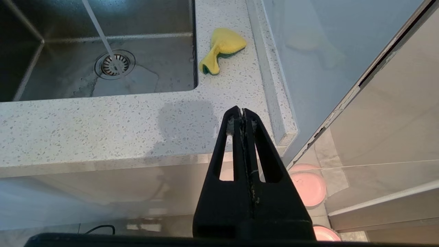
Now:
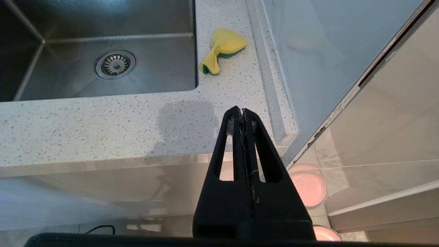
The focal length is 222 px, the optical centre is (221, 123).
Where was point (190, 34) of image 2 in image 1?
[190, 34]
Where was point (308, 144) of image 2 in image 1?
[308, 144]
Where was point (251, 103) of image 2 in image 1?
[251, 103]
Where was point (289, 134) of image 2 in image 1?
[289, 134]
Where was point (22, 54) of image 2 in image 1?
[21, 54]
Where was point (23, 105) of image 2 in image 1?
[23, 105]
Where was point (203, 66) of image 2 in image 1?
[203, 65]
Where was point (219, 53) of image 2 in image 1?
[219, 53]
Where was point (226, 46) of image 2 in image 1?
[225, 46]
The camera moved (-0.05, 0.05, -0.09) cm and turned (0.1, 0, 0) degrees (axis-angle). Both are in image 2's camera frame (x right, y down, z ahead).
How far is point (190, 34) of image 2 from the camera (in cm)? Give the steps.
Same point in image 1: (190, 34)
Lens distortion: small
Corrected for the turn = (190, 34) rotated by (-0.1, 0, 0) degrees = (190, 34)
Parallax in x = 190 - 190 = 0 px, too small to triangulate
Estimated depth: about 70.8 cm
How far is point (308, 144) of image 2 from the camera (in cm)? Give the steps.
Same point in image 1: (308, 144)
Lens distortion: small
Corrected for the turn = (308, 144) rotated by (-0.1, 0, 0) degrees = (308, 144)
Parallax in x = 308 - 308 = 0 px, too small to triangulate
Estimated depth: about 25.8 cm
